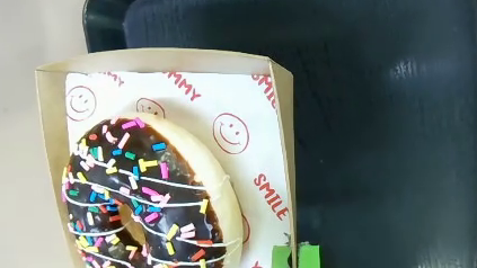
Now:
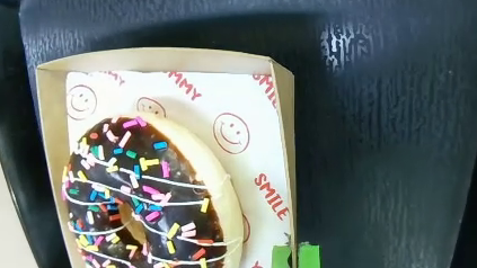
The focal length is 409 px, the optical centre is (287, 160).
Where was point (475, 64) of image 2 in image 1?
[469, 21]
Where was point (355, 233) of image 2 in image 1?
[411, 158]
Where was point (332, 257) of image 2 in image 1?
[396, 181]
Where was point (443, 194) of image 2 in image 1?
[467, 115]
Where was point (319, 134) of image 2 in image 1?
[376, 85]
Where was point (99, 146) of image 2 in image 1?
moved
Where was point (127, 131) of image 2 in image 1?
moved
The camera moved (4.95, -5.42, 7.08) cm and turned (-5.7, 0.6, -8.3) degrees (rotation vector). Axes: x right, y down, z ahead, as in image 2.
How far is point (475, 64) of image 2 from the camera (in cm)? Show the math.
Match in image 1: (469, 21)
Lens distortion: too large to triangulate
Estimated depth: about 15.5 cm
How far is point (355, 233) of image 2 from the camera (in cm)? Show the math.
Match in image 1: (411, 158)
Lens distortion: small
Without the rotation = (411, 158) rotated by (5.7, -0.6, 8.3) degrees = (409, 135)
Shift in y = 135 - 233 = -98 px
Pixels from centre = 135 - 160 = -25 px
Depth = (focal length * move down - pixels from centre * move ahead) / shift = (409 * (-5.42) - (-25) * 7.08) / (-98) = (-2216.78 - (-177)) / (-98) = -2039.78 / (-98) = 20.8 cm
